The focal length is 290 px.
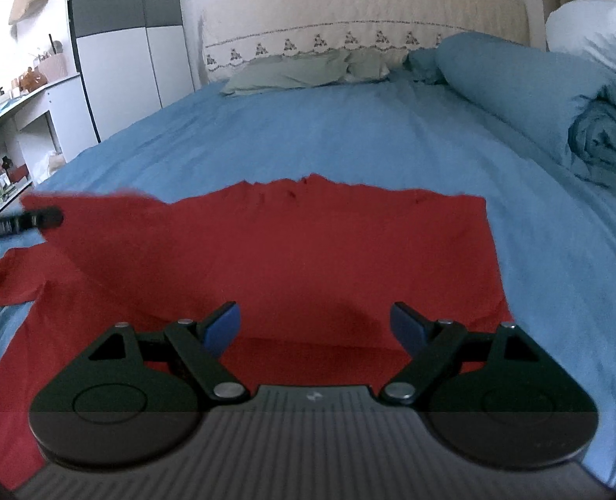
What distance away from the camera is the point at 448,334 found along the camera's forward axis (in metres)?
0.082

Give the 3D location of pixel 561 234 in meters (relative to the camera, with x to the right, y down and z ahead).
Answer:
(0.246, -0.014, 0.202)

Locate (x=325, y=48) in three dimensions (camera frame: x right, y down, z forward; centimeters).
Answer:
(7.8, -94.6, 112.6)

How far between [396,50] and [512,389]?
1.480m

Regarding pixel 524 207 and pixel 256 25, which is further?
pixel 256 25

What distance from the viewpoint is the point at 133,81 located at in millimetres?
1038

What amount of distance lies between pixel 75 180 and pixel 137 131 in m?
0.350

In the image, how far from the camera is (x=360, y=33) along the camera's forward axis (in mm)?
1069

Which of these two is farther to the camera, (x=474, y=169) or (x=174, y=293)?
(x=474, y=169)

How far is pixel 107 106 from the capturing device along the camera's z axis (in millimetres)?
916

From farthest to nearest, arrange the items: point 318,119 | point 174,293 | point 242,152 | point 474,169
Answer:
1. point 318,119
2. point 242,152
3. point 474,169
4. point 174,293

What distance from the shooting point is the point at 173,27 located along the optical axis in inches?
46.26

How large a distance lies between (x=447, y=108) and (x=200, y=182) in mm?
610

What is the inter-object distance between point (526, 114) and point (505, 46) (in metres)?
0.243

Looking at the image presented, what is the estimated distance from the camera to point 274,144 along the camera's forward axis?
46.6 cm

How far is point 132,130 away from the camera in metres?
0.799

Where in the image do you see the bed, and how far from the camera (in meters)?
[309, 126], 0.544 meters

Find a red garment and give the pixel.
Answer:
[293, 254]
